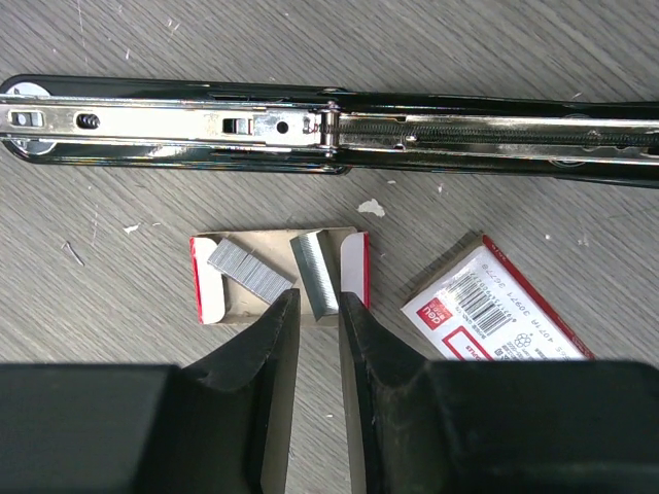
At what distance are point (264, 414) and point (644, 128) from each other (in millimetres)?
132

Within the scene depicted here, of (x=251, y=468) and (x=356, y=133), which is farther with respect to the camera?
(x=356, y=133)

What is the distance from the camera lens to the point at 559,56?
139mm

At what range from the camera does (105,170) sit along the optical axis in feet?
0.574

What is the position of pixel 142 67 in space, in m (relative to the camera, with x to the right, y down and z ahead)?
(-0.073, -0.075, 0.162)

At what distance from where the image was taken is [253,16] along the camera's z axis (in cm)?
15.2

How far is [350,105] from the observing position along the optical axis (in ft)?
0.432

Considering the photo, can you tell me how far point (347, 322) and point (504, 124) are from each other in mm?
78

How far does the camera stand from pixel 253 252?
6.77 inches

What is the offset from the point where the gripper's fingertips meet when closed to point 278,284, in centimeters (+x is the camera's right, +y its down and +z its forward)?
(-1.7, -0.4, 2.0)

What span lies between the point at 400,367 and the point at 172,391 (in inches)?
1.98

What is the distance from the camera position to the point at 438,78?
14.7 centimetres

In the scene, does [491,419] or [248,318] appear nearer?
[491,419]

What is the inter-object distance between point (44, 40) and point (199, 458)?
0.632 feet

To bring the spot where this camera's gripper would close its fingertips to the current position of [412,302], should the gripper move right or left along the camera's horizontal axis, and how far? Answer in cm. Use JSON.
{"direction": "right", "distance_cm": 3.6}

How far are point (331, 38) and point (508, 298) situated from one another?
117 millimetres

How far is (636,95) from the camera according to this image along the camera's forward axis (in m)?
0.139

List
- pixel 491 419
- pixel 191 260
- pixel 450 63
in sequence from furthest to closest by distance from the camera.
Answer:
pixel 191 260 → pixel 450 63 → pixel 491 419

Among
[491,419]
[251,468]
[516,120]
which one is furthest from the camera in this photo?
[516,120]

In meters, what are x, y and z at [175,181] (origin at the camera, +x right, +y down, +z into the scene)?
(-0.063, -0.030, 0.171)

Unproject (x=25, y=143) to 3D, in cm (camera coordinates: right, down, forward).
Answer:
(-12.7, -4.6, 16.9)

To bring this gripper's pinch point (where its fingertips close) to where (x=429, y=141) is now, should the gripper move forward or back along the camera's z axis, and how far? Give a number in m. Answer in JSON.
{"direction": "back", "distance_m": 0.019}

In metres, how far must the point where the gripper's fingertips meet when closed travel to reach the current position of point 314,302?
0.019

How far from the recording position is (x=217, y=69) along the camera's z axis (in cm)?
15.8

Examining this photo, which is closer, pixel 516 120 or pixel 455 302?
pixel 516 120

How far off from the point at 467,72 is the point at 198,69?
10.3 cm

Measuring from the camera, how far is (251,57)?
15.5 centimetres
